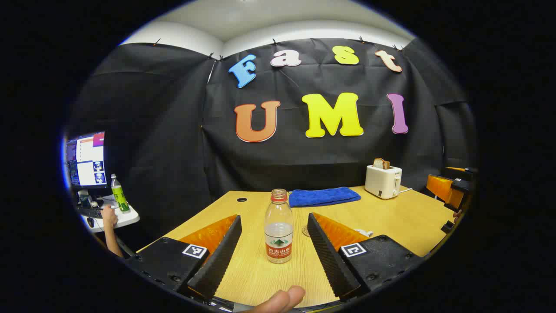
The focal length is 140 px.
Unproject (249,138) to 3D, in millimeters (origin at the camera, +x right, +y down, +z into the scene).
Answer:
(-166, -132, 790)

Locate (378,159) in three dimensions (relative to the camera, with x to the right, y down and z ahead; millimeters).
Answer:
(536, 9, 584)

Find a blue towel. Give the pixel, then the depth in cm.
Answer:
(323, 196), 58.7 cm

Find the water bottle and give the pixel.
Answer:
[278, 228]

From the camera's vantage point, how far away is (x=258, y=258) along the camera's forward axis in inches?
9.65

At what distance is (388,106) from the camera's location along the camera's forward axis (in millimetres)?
569

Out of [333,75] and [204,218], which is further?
[333,75]

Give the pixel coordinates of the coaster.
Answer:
(306,231)

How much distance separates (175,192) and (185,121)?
491 mm

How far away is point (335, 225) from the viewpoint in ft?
0.363

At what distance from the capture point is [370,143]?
0.649 meters

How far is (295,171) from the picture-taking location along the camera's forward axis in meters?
0.751

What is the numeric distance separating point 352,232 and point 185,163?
860 mm

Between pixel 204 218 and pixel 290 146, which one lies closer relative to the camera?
pixel 204 218

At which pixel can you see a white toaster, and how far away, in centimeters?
(383, 181), 49.4 centimeters

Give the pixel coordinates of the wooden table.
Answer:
[391, 217]

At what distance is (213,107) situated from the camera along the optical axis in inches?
32.48

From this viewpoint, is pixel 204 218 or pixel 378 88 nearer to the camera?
pixel 204 218

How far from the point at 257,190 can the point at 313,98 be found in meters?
0.712

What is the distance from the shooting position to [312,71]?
70.5 cm

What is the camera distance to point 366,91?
625 millimetres

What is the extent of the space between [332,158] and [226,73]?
1050mm
